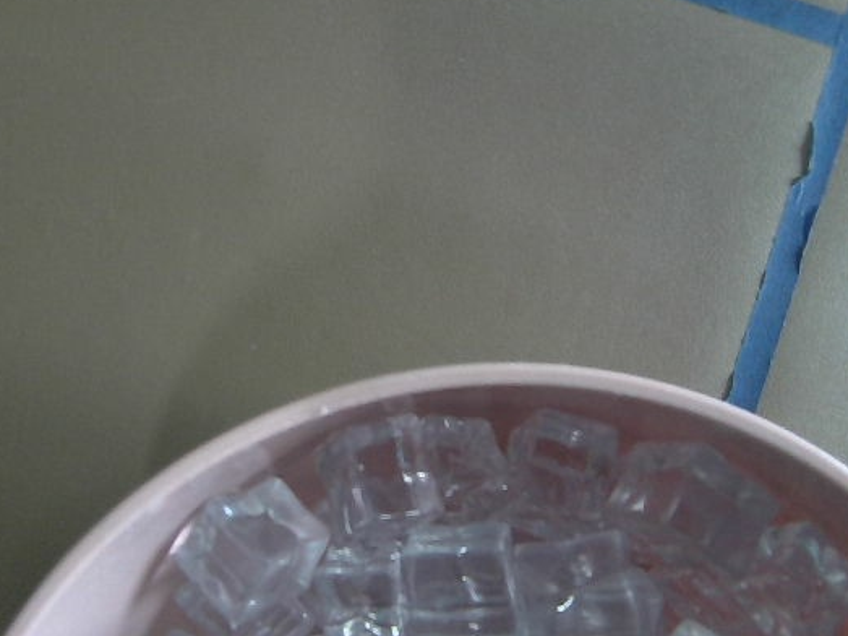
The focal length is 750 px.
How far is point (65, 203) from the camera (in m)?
0.224
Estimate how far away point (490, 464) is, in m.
0.174
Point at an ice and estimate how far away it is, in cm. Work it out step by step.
Position in the image: (250, 549)
Opposite edges: (208, 502), (296, 594)
Span in pixels = sqrt((296 - 208)^2 + (594 - 502)^2) = 127 px
Real span ≈ 2.9 cm
Distance from the camera = focal length * real span / span in pixels = 750 * 2.9 / 127 = 17.1 cm
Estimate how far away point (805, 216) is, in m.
0.225
